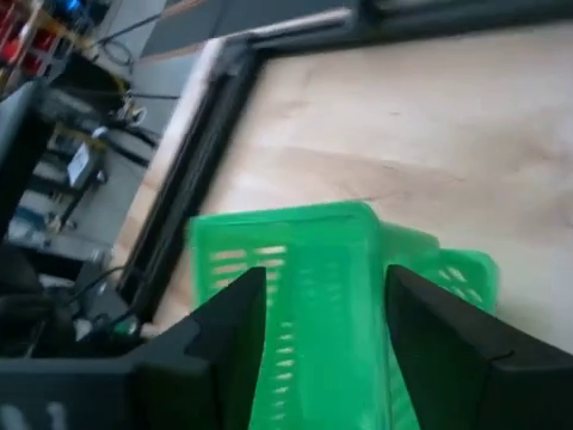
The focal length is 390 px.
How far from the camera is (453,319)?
0.072 m

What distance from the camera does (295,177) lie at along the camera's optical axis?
33.1 centimetres

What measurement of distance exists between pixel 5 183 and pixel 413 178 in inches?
30.88

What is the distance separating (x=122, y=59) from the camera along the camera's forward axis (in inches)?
128.02

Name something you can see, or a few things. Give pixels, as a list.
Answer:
- end wall [297,258]

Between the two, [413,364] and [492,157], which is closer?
[413,364]

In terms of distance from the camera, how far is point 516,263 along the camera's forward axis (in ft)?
0.627

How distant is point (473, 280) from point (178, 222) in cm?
32.5

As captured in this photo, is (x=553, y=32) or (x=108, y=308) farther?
(x=108, y=308)

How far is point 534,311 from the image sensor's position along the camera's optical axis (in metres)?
0.180

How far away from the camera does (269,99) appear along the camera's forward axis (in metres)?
0.398

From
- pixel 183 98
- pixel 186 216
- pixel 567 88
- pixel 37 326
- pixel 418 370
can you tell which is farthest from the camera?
pixel 183 98

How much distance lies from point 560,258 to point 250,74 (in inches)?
13.87

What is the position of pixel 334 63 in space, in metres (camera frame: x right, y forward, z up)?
(0.043, 0.342, 0.134)

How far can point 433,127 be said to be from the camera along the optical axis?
250 mm

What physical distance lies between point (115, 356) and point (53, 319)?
6.9 centimetres

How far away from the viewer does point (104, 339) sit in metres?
0.390

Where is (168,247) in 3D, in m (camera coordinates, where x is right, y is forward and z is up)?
(-0.127, 0.418, -0.035)
